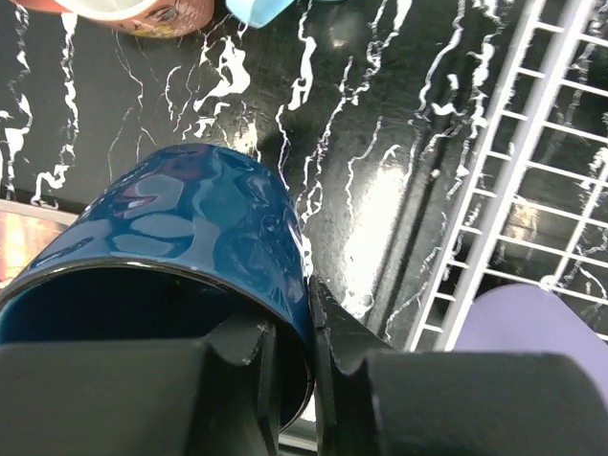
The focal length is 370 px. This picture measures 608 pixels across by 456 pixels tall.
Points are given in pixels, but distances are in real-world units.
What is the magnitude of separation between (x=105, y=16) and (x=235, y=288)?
17.0cm

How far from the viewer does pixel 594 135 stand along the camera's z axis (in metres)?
0.280

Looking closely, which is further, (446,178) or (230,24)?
(446,178)

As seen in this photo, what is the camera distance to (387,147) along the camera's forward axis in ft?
0.949

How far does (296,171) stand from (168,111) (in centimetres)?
11.0

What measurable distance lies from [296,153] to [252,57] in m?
0.078

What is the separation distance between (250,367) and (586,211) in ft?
1.086

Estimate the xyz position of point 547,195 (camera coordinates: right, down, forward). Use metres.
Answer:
(0.193, -0.025, 0.293)

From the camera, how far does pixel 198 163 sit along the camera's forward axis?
12.5 cm

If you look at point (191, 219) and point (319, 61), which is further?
point (319, 61)

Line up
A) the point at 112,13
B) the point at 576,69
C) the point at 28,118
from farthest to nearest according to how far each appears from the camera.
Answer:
the point at 28,118
the point at 576,69
the point at 112,13

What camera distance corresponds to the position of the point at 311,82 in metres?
0.280

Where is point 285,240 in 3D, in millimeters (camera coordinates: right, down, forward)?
(-6, 4, 115)

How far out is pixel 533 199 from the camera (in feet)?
0.966

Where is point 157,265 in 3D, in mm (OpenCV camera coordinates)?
(-32, 8, 81)

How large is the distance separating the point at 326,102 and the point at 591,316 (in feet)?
0.949

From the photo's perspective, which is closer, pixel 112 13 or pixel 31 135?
pixel 112 13

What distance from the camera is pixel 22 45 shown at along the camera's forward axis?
0.283 meters

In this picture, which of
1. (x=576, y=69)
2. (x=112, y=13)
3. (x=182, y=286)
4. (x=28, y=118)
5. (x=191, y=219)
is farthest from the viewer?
(x=28, y=118)

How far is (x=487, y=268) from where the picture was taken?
311 millimetres

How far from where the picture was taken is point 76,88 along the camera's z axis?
28.9 centimetres

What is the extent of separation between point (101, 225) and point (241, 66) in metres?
0.222

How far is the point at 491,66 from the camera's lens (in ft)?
0.889
